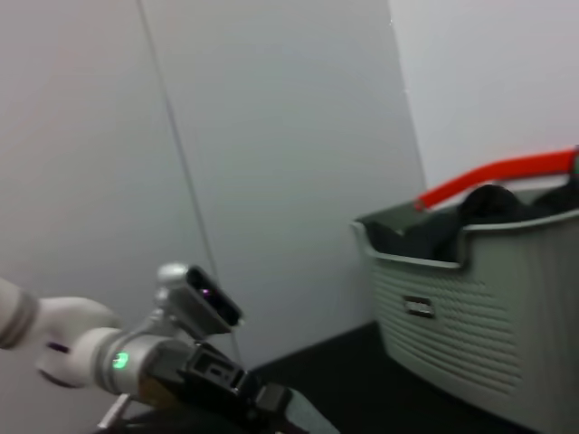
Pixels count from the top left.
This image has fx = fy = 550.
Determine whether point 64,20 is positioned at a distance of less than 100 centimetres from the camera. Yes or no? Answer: Yes.
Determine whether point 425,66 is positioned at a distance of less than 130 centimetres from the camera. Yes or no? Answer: Yes.
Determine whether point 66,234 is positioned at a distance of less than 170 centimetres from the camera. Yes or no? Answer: Yes.
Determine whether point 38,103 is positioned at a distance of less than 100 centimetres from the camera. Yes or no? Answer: Yes.
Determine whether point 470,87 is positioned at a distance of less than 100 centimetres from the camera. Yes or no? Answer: Yes.
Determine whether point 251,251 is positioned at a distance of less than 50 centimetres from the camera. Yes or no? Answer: No.
